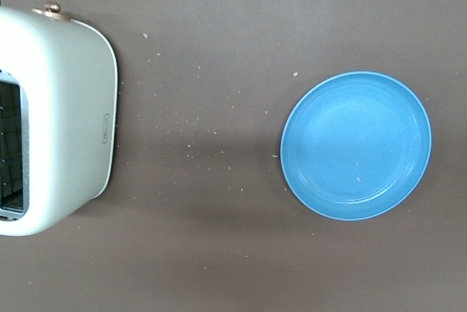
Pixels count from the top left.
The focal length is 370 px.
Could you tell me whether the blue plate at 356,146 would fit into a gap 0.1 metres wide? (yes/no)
no
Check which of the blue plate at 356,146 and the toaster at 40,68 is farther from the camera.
That's the blue plate.
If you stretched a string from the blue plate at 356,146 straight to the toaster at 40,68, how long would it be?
About 0.38 metres apart.
